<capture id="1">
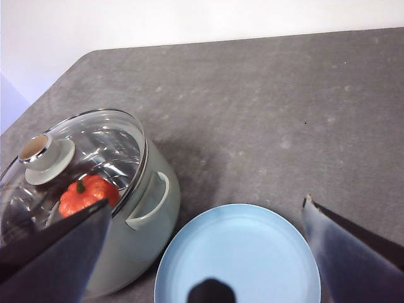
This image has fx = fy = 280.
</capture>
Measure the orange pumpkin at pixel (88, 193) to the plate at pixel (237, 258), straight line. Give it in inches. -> approx 8.6 inches
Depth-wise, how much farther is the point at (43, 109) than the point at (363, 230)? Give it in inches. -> by 28.7 inches
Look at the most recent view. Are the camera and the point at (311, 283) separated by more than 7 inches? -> Yes.
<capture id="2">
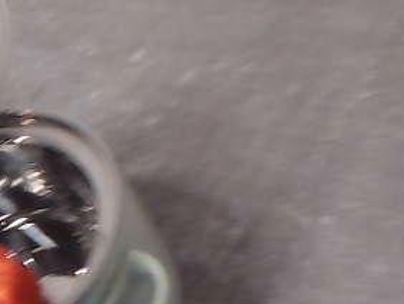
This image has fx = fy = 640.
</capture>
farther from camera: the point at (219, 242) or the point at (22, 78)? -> The point at (22, 78) is the farther one.
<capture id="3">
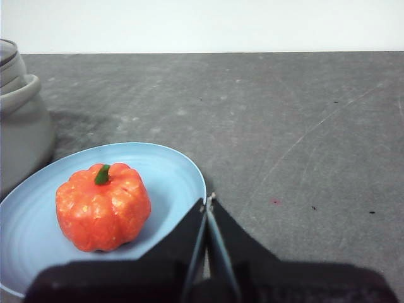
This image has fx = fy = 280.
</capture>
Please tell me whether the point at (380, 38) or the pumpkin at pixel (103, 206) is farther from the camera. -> I think the point at (380, 38).
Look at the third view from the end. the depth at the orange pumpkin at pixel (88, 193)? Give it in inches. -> Its depth is about 15.2 inches.
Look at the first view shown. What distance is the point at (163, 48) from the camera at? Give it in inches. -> Looks like 33.6 inches.
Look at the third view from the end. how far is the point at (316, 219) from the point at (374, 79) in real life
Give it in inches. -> I'd say 19.6 inches.
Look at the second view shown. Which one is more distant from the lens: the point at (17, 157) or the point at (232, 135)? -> The point at (232, 135) is more distant.
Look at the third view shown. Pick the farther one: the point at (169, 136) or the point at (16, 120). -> The point at (169, 136), I'd say.
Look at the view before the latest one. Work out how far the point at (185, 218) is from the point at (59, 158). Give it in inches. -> Around 5.3 inches.
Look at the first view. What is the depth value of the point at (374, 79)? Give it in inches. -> Roughly 20.2 inches.
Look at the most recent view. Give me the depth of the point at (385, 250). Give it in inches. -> The camera is 9.5 inches from the point at (385, 250).
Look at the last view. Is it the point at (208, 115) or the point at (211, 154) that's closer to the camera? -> The point at (211, 154) is in front.
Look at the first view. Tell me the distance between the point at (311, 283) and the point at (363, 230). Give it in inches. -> Approximately 10.5 inches.
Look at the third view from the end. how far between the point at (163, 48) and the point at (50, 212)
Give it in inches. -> Best guess: 22.9 inches.
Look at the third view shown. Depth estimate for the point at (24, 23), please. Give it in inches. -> About 31.8 inches.
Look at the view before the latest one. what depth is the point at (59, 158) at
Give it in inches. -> It's roughly 16.7 inches from the lens.
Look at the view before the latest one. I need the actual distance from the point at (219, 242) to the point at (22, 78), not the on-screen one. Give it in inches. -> About 14.6 inches, straight-line.
